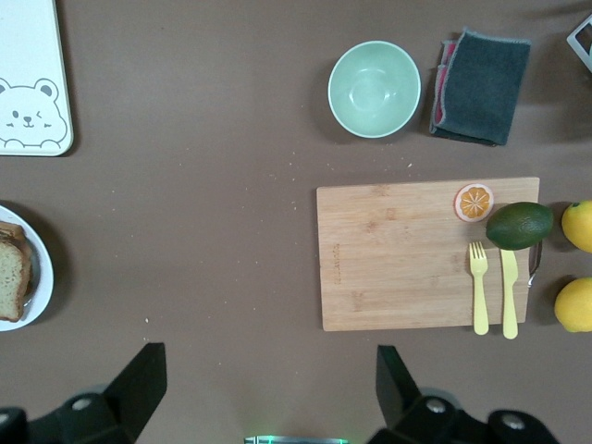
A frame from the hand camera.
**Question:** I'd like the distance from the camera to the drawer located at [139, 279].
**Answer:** no drawer in view

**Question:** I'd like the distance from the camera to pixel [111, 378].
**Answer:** 643 mm

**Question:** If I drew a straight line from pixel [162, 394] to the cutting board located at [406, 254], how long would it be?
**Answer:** 467 mm

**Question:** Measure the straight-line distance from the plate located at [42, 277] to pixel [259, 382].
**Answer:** 399 mm

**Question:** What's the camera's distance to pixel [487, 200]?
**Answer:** 527 mm

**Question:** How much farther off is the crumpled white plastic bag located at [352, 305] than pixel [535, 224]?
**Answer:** not in this picture

